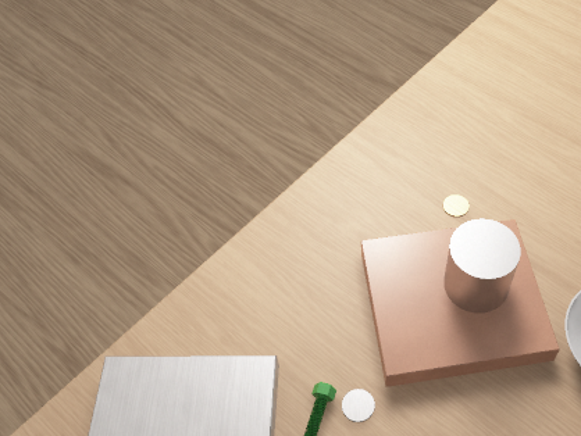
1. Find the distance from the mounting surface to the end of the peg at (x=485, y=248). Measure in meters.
approx. 0.045 meters
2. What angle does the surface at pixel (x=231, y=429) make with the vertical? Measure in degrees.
approx. 90 deg
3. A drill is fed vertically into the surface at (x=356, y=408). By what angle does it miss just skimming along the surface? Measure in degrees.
approx. 90 deg
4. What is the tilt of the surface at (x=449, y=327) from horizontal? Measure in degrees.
approx. 0 deg
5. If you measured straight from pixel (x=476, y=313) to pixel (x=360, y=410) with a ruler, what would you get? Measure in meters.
approx. 0.095 meters
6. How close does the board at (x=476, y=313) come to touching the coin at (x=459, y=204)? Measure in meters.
approx. 0.019 meters
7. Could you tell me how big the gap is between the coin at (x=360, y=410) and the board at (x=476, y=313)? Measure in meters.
approx. 0.011 meters
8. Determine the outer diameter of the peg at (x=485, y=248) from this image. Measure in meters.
approx. 0.043 meters
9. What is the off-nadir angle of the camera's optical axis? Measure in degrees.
approx. 35 deg
